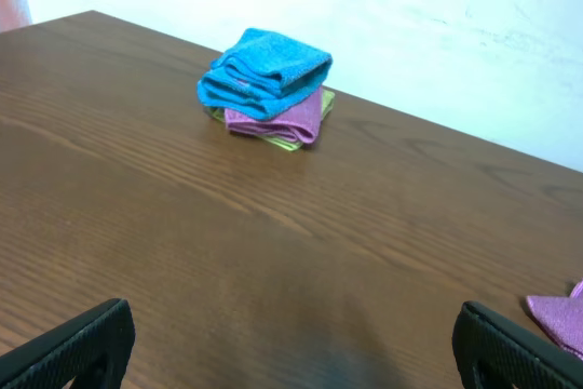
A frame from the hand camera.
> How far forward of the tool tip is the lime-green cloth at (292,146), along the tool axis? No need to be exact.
Approx. 33 cm.
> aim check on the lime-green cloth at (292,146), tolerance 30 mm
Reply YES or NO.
NO
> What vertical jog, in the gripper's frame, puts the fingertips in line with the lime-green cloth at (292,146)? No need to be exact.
6 cm down.
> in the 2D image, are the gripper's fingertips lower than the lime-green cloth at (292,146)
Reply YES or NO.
YES.
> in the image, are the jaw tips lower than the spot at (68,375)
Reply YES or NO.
NO.
